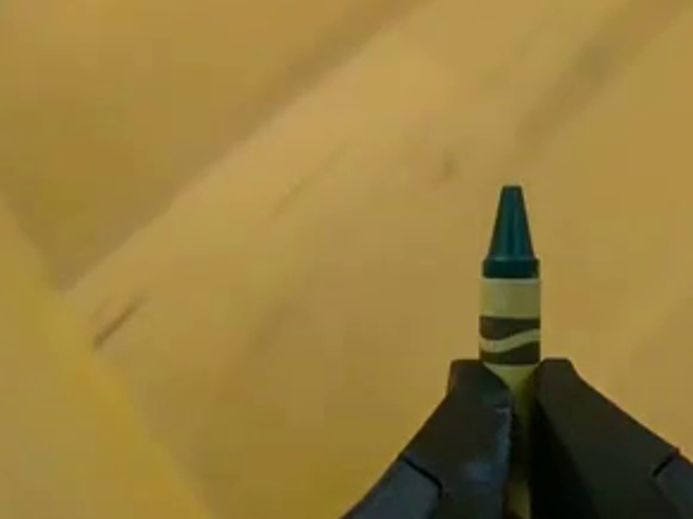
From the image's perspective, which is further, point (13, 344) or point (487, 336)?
point (13, 344)

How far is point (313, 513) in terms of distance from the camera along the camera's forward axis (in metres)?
0.136

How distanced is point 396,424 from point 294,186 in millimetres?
50

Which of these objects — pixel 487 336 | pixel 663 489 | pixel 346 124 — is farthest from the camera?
pixel 346 124

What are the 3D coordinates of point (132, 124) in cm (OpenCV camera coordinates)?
(-4.1, -2.6, 15.8)

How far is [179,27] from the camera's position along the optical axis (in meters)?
0.165

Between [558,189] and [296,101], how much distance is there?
0.185ft

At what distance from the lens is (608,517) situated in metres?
0.062

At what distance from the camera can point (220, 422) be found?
14.1 cm

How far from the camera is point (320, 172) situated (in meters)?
0.155

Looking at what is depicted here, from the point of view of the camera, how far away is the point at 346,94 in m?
0.160

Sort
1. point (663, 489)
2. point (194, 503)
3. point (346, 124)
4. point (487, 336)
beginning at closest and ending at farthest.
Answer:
1. point (663, 489)
2. point (487, 336)
3. point (194, 503)
4. point (346, 124)

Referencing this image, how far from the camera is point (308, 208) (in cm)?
15.3

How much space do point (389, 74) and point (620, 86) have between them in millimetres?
50

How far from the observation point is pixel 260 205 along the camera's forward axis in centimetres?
15.3

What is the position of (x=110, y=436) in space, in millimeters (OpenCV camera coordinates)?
(-41, 31, 141)

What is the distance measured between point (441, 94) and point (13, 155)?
0.085 metres

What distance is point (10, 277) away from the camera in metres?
0.149

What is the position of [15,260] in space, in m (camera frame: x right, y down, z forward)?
(-0.060, 0.000, 0.150)

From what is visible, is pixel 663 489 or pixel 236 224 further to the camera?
pixel 236 224

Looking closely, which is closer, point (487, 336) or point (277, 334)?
point (487, 336)

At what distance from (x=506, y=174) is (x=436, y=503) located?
10.1 cm

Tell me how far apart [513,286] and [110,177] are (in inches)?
3.56
